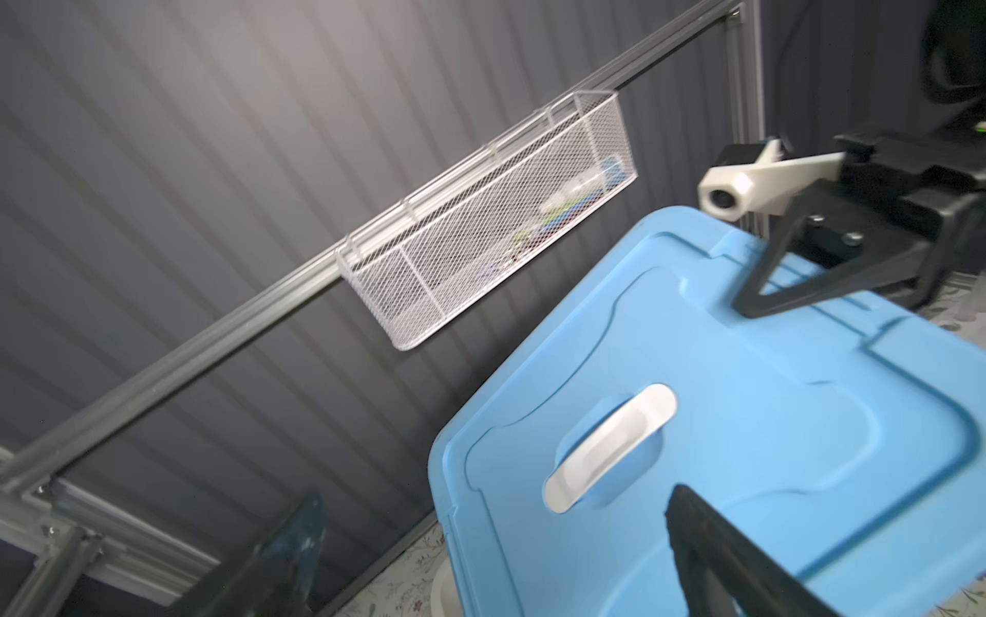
| the white oblong handle actual length | 11.6 cm |
| the pale blue plastic box lid range from camera | 17.0 cm |
| the white oblong handle depth estimate | 22.9 cm |
